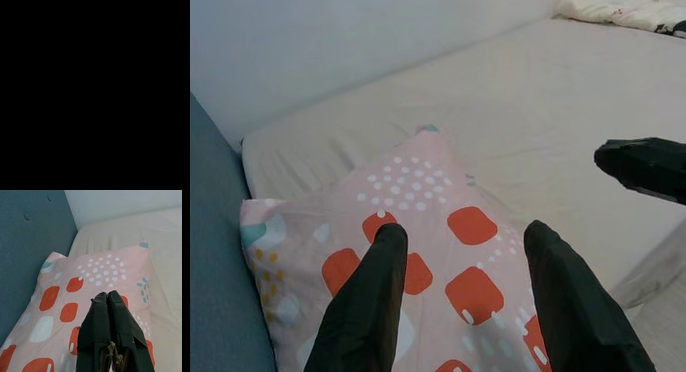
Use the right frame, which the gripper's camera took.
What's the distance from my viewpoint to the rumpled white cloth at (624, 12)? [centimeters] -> 107.9 centimeters
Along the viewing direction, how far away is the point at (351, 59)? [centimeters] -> 91.2 centimeters
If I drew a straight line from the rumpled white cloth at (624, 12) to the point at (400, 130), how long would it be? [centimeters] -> 92.0 centimeters
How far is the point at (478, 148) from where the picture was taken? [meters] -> 0.697 meters
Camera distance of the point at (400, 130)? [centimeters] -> 78.0 centimeters
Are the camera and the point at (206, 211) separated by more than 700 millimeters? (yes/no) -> no
